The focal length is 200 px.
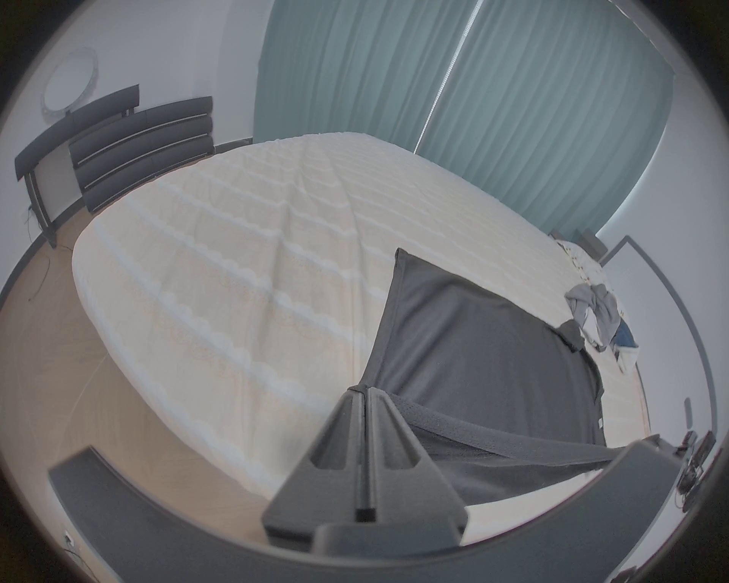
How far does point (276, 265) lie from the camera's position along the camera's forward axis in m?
0.228

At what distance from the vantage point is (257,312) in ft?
0.607

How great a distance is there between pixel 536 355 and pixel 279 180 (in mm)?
594

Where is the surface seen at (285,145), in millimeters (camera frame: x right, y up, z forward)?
(-252, 466, 515)

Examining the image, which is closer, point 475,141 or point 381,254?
point 381,254

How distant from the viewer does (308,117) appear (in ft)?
4.372

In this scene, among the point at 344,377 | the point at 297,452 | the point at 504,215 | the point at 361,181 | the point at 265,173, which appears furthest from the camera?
the point at 504,215

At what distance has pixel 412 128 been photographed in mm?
1151

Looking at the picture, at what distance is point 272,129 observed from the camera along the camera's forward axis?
150.6 cm

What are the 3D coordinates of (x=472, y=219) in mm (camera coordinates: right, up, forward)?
(345, 233, 563)

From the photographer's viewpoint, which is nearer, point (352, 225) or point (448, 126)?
point (352, 225)

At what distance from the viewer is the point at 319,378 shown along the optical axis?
16.9cm

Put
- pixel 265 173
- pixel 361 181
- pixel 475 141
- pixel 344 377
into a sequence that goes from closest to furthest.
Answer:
1. pixel 344 377
2. pixel 265 173
3. pixel 361 181
4. pixel 475 141

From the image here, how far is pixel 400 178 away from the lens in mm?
581

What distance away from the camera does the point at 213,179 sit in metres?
0.304

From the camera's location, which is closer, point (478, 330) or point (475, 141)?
point (478, 330)

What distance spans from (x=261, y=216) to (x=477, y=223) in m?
0.592

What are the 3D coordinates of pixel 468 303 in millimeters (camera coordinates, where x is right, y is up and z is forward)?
(159, -19, 281)

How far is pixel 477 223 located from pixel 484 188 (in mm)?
1040

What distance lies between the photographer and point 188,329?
0.151 meters

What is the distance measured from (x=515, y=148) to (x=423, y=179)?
103.0 cm

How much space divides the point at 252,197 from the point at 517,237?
0.890 m

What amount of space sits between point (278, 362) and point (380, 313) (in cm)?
12.5
